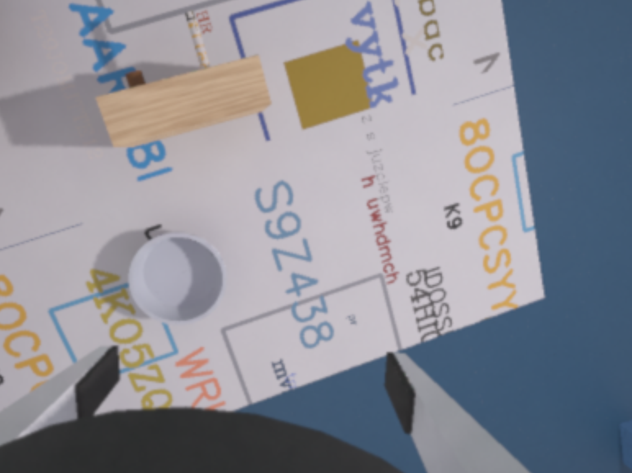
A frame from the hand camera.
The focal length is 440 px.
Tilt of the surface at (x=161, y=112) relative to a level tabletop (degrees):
0
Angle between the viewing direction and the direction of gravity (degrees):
17
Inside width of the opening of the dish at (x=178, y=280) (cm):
6
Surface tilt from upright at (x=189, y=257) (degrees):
90
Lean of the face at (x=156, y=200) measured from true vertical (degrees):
90
